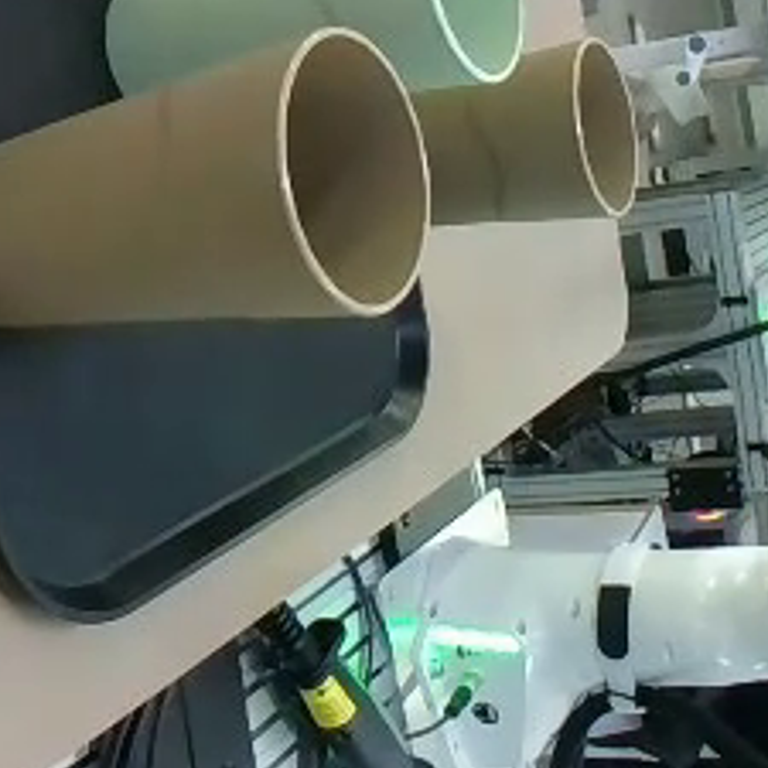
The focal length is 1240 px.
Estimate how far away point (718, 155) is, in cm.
323.8
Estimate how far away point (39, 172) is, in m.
0.372
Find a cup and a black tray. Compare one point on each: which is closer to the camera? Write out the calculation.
Cup: at (261, 189), depth ~ 32.4 cm
Black tray: at (124, 445), depth ~ 48.7 cm
Comparison: 32.4 < 48.7
Closer: cup
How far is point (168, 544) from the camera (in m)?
0.503
